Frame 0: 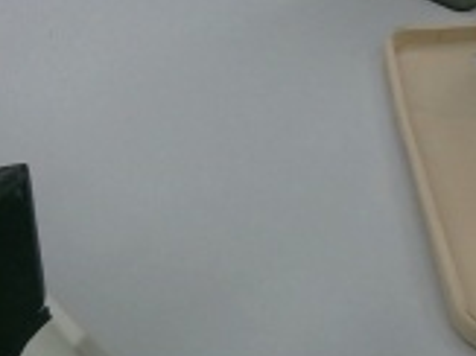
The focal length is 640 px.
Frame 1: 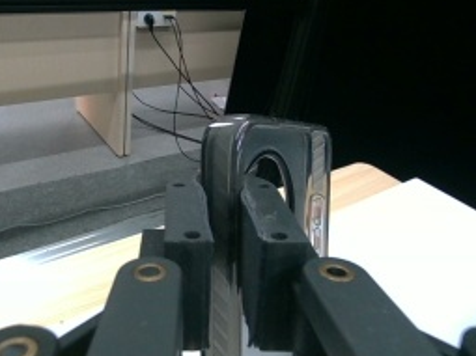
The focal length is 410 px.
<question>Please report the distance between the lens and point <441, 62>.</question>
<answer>1.193 m.</answer>
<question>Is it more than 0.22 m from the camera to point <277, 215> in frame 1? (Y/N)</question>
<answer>N.</answer>
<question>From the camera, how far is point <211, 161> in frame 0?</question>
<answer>0.267 m.</answer>
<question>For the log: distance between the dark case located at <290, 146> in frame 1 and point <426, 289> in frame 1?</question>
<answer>0.433 m.</answer>
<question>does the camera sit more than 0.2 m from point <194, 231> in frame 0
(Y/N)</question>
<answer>Y.</answer>
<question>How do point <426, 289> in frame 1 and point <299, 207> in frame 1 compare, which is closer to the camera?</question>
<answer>Point <299, 207> in frame 1.</answer>
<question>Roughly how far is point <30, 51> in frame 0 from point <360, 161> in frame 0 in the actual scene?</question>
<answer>0.185 m.</answer>
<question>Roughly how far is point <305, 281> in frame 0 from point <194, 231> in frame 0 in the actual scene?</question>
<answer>0.047 m.</answer>
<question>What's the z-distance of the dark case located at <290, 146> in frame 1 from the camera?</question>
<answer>0.131 m.</answer>
